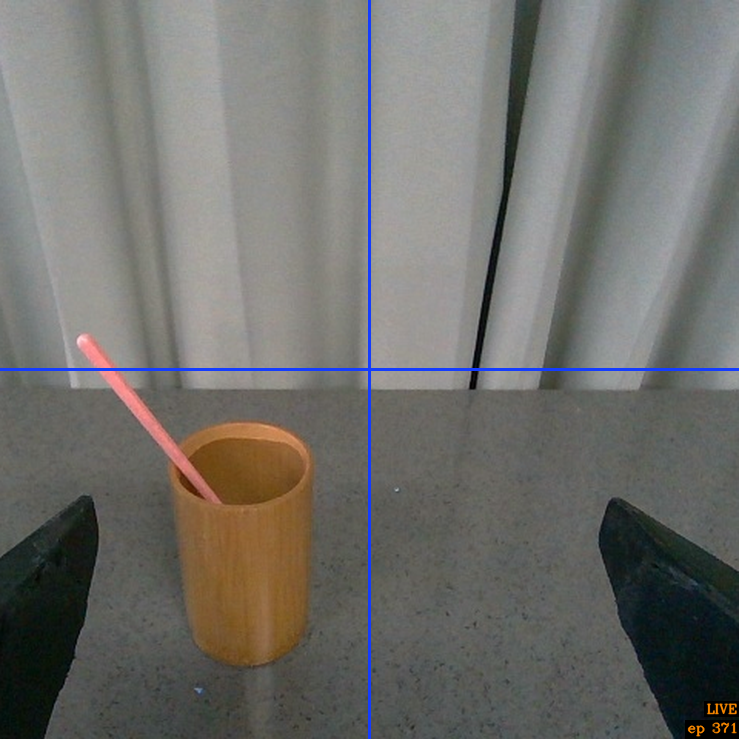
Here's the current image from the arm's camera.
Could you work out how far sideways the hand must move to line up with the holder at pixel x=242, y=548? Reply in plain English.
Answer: I need to move sideways to line up with the holder at pixel x=242, y=548, and the move is 32 millimetres to the left.
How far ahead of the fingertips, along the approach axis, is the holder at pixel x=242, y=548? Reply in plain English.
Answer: Depth-wise, along the approach, the holder at pixel x=242, y=548 lies in front of the fingers by 159 millimetres.
